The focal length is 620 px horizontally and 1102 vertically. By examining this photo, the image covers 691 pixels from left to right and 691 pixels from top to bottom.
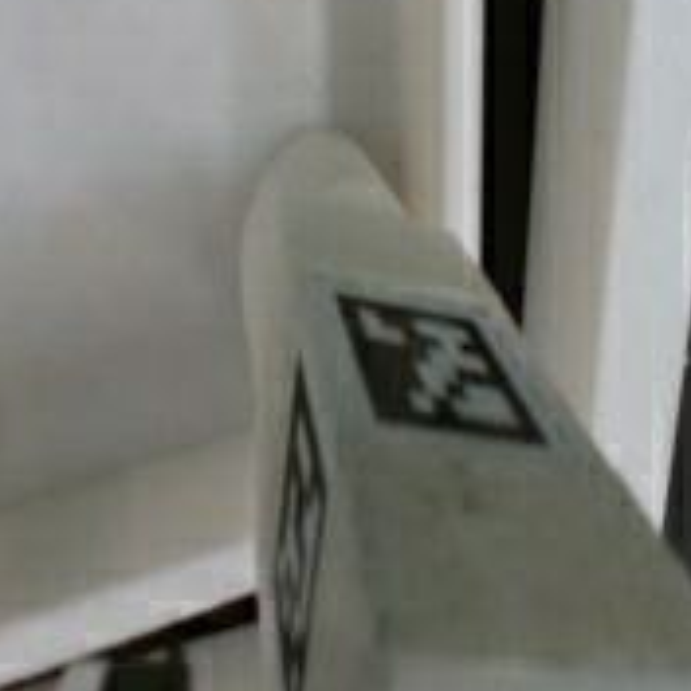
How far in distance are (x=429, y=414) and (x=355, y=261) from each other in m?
0.026

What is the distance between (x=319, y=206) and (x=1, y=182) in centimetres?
6.1

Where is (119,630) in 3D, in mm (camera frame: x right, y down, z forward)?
(-41, 29, 111)

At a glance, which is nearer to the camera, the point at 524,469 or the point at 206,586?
the point at 524,469

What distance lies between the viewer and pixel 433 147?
0.125 metres

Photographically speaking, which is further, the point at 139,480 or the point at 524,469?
the point at 139,480

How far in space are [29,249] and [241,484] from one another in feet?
0.151

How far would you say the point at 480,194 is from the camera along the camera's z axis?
13.3cm

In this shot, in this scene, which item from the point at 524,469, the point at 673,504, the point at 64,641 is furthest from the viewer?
the point at 673,504

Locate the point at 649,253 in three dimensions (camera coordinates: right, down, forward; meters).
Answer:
(0.058, -0.010, 0.118)

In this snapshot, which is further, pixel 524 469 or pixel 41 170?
pixel 41 170

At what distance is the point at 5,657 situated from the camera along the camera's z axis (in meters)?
0.107

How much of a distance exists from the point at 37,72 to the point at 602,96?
0.323 ft

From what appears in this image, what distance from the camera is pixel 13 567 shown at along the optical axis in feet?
0.373

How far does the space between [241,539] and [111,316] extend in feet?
0.115

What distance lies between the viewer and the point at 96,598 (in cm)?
11.0

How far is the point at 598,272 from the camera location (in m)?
0.117

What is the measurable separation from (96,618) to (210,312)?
38 mm

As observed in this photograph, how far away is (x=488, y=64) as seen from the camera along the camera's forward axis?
129 mm

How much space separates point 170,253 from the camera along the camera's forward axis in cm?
12.0

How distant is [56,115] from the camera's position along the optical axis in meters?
0.110

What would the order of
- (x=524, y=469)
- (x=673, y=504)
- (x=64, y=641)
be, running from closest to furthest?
(x=524, y=469) < (x=64, y=641) < (x=673, y=504)

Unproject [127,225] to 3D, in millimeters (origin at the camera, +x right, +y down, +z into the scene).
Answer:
(-41, -13, 117)
